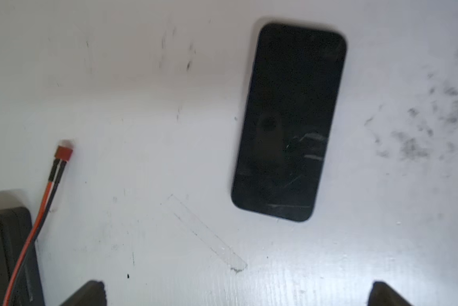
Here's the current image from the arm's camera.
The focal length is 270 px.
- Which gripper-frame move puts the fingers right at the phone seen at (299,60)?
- 5.1 cm right, 4.9 cm up and 16.0 cm forward, gripper frame.
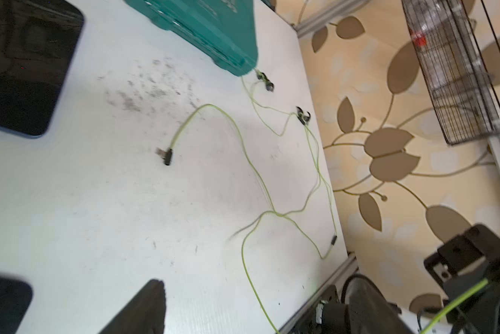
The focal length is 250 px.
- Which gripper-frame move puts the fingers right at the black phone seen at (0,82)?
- 21.8 cm left, 4.0 cm up and 15.2 cm forward, gripper frame.
